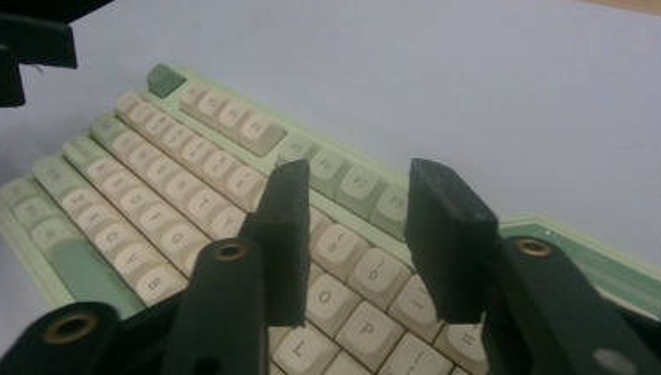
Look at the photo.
**Question:** Distance of pixel x=332, y=313 from the lens, in centimeters?
**Answer:** 13.3 centimetres

**Question:** Please tell me the depth of pixel x=59, y=113 as seen from the camera. Report lengths in centimeters.
**Answer:** 29.8 centimetres

**Question:** Please report the distance between the lens and pixel x=294, y=144. Report lengths in centimeters.
**Answer:** 17.9 centimetres

**Question:** Find the real distance, not the image one, between pixel x=601, y=247 and pixel x=332, y=313. Report lengths in centimeters.
**Answer:** 9.9 centimetres

**Question:** What's the depth to pixel x=516, y=176, in centimeters?
**Answer:** 19.6 centimetres

